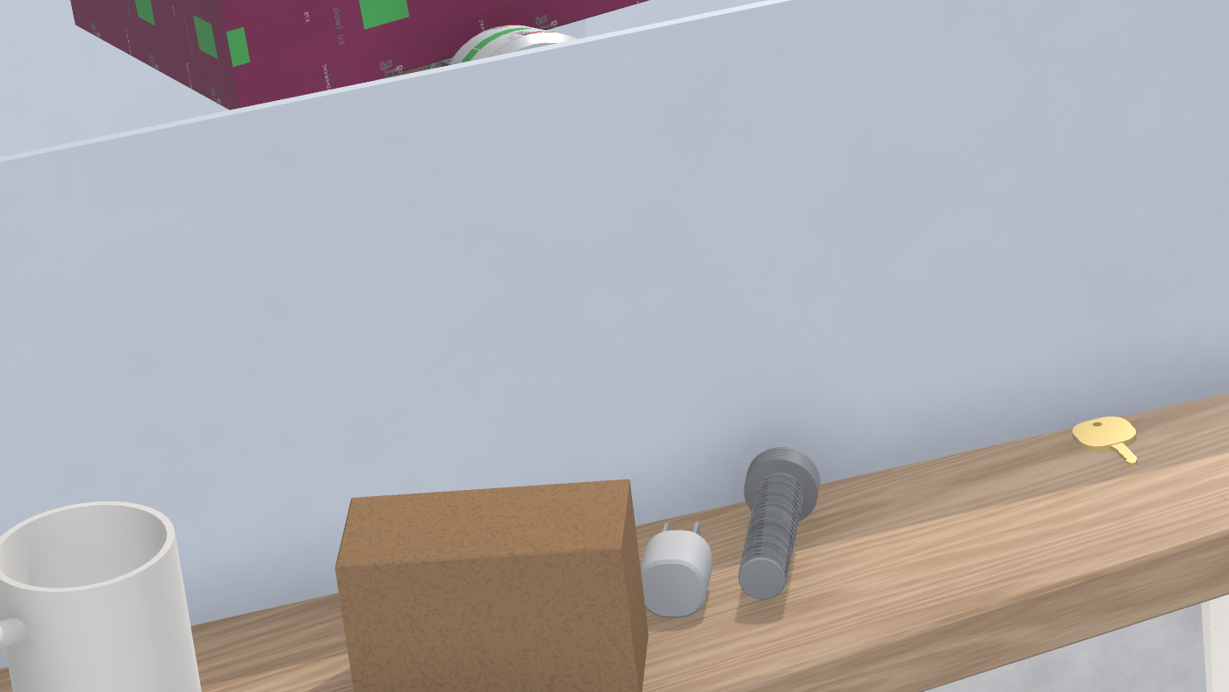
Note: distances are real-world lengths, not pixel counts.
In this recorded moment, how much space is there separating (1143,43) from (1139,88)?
0.78 inches

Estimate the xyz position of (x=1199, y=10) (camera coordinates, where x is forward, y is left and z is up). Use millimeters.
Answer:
(2008, -243, 139)

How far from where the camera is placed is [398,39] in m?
2.055

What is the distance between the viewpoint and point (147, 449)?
6.432 ft

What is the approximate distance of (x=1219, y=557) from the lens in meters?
1.978

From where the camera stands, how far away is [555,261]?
1.975 m

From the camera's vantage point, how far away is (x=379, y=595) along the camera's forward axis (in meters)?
1.883

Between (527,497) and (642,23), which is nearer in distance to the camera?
(527,497)

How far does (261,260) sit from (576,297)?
0.134m

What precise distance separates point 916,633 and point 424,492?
0.716ft

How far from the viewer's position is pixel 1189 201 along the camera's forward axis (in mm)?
2043

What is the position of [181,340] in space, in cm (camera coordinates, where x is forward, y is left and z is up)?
(194.5, 17.4, 0.2)

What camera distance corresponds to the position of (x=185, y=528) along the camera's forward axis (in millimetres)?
1979

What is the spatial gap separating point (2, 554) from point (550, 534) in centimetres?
21.2

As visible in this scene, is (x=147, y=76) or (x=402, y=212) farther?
(x=147, y=76)

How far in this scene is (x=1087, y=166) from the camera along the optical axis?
2.023m

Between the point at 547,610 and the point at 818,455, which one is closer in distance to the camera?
the point at 547,610
